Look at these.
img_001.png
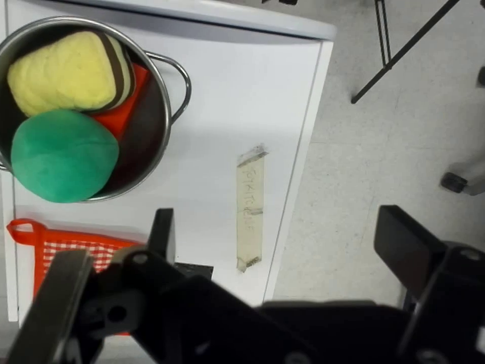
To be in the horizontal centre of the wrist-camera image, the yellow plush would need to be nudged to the right.
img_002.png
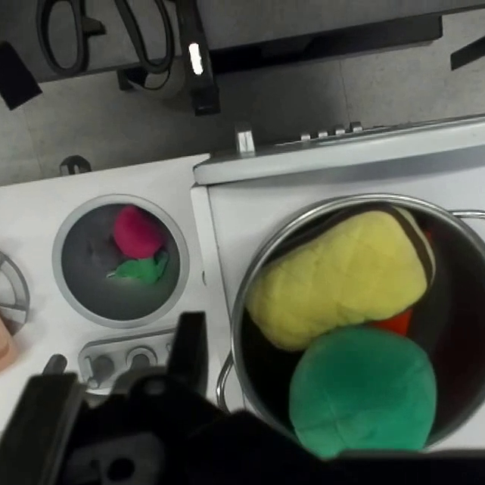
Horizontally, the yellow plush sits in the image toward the right.
